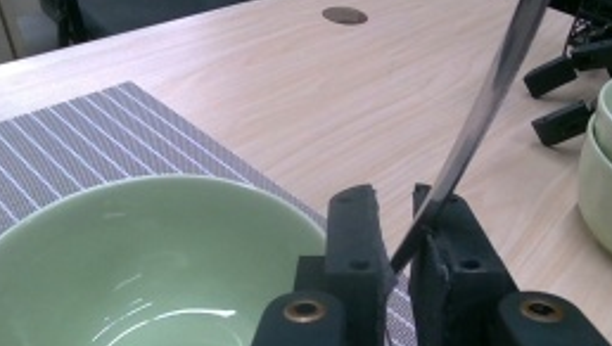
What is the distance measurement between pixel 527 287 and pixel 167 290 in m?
0.187

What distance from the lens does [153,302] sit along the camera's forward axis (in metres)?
0.226

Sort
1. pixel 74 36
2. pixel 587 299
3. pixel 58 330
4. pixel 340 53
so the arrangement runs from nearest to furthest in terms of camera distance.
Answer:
1. pixel 58 330
2. pixel 587 299
3. pixel 340 53
4. pixel 74 36

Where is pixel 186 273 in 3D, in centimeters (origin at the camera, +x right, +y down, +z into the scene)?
(-5.1, 4.4, 22.4)

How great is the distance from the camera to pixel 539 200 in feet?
1.085

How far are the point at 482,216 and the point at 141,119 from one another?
24.2cm

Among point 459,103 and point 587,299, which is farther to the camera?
point 459,103

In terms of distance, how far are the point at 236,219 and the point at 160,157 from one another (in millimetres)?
148

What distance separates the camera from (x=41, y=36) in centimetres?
151.5

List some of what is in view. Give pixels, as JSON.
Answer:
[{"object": "thin metal utensil", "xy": [499, 79]}]

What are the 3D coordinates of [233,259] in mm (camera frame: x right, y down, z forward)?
(-30, 36, 216)

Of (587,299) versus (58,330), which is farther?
(587,299)

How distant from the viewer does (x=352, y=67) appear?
461mm

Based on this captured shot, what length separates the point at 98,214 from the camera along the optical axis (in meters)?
0.204

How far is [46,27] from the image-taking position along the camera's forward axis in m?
1.514

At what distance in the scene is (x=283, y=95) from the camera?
41.3 cm

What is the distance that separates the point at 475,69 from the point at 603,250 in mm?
232

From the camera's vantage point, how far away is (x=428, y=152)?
1.200ft
